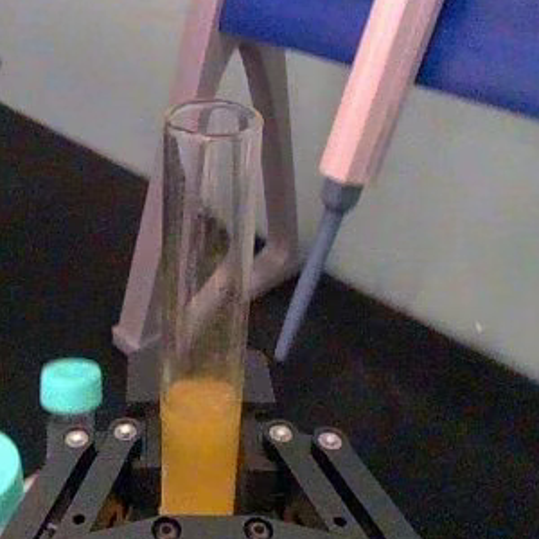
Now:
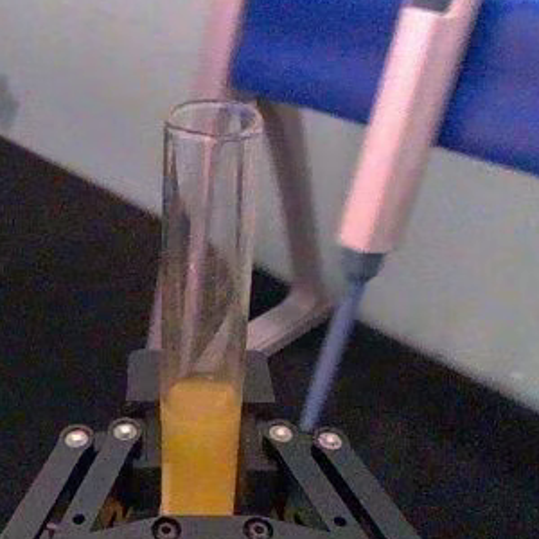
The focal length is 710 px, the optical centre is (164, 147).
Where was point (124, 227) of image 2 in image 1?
[106, 180]
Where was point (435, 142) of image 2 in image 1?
[416, 81]
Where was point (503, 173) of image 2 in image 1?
[478, 128]
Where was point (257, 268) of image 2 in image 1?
hidden
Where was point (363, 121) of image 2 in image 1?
[346, 61]
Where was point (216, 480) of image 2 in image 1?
moved
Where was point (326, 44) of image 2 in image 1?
out of view
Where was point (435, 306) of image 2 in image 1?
[406, 258]
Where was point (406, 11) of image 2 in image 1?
out of view
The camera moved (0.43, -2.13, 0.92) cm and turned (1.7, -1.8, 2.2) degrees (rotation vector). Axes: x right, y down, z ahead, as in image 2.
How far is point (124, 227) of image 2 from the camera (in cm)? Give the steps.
Match in image 1: (106, 180)
Lens distortion: small
With the camera's turn undone = (106, 180) rotated by (-1.7, 1.8, -2.2) degrees = (130, 203)
Parallax in y = 203 - 227 = -24 px
Pixels from centre = 203 - 147 = 56 px
Depth = (focal length · move down - pixels from centre · move ahead) / parallax = (710 · (-2.13) - 56 · 0.92) / (-24) = (-1512.3 - 51.52) / (-24) = -1563.82 / (-24) = 65.2 cm
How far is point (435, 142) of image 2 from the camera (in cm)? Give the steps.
Match in image 1: (416, 81)
Lens distortion: small
With the camera's turn undone = (416, 81) rotated by (-1.7, 1.8, -2.2) degrees = (438, 91)
Parallax in y = 91 - 142 = -51 px
Pixels from centre = 91 - 147 = -56 px
Depth = (focal length · move down - pixels from centre · move ahead) / parallax = (710 · (-2.13) - (-56) · 0.92) / (-51) = (-1512.3 - (-51.52)) / (-51) = -1460.78 / (-51) = 28.6 cm
